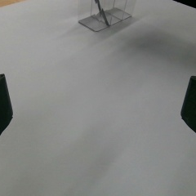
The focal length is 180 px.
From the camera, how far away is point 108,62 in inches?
11.91

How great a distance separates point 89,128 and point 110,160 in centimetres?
4.5

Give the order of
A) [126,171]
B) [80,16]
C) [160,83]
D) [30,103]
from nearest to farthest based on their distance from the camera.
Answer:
[126,171] → [30,103] → [160,83] → [80,16]

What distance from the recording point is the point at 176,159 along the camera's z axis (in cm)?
20.2

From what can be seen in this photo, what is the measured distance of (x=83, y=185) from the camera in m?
0.17

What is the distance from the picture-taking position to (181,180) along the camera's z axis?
0.19 metres

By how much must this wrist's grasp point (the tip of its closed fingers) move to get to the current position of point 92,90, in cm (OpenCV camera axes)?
(-0.6, -0.7, 14.9)

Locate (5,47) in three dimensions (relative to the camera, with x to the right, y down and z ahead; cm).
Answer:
(-16.3, -8.8, 30.0)

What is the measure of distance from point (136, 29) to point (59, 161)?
1.047ft

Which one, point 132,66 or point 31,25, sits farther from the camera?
point 31,25

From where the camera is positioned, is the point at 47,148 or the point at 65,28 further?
the point at 65,28

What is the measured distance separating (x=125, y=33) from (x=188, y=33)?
14.3 centimetres

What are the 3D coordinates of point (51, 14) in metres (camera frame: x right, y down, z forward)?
(-0.106, -0.191, 0.397)

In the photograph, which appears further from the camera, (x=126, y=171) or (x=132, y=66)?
(x=132, y=66)

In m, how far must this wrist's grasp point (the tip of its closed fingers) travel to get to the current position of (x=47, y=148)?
0.12

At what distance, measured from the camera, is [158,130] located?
0.23m

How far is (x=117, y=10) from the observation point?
15.63 inches

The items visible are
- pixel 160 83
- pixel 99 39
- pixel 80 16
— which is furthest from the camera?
pixel 80 16

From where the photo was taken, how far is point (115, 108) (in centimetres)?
24.0

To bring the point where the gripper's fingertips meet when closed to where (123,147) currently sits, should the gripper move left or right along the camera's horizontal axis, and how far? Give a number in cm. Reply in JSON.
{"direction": "right", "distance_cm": 3.1}

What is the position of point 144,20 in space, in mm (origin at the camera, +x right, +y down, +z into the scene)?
(107, -183, 422)

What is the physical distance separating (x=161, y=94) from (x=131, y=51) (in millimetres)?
106

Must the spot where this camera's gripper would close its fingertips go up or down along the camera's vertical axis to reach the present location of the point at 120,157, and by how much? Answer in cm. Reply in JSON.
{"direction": "down", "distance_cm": 6.9}

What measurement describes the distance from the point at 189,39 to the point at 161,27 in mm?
65

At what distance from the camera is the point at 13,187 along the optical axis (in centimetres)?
16.3

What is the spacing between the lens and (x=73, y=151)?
0.19 m

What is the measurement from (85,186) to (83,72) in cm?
16.7
